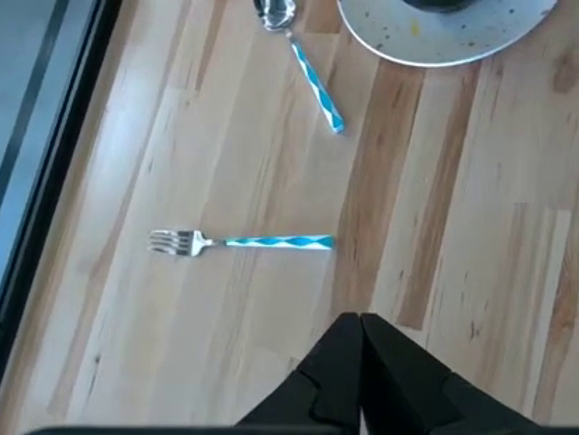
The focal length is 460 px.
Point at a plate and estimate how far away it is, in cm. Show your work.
Position in the image: (436, 41)
Opposite edges: (352, 33), (526, 33)
Span in the image = 526 - 352 = 174 px
True span ≈ 14.9 cm
Distance from the camera = focal length · true span / span in the image = 460 · 14.9 / 174 = 39.4 cm
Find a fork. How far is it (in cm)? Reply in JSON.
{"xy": [246, 242], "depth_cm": 41.1}
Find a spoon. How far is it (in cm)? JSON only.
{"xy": [300, 64], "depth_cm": 43.2}
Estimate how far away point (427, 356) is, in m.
0.081
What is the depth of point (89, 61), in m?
0.506
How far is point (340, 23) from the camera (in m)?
0.427
